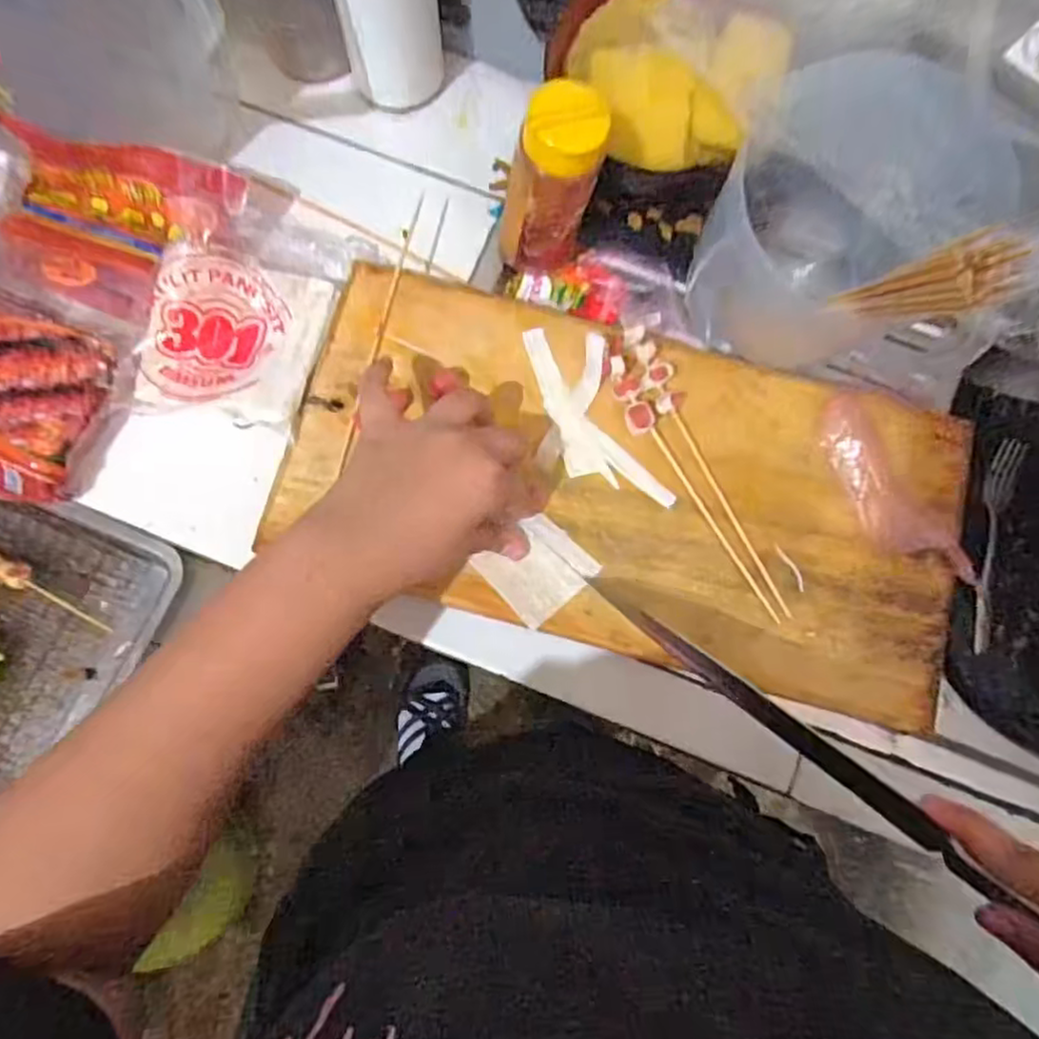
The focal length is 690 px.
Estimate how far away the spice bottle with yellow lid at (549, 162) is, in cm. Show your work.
Opposite edges: (578, 80), (532, 266)
Real size ≈ 11.1 cm
Size in the image = √((578 - 532)² + (266 - 80)²) = 192 px
Depth = focal length · real size / size in the image = 690 · 11.1 / 192 = 39.9 cm
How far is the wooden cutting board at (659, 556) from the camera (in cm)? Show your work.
Opposite edges: (304, 403), (952, 583)
Real size ≈ 39.5 cm
Size in the image = √((952 - 304)² + (583 - 403)²) = 673 px
Depth = focal length · real size / size in the image = 690 · 39.5 / 673 = 40.5 cm
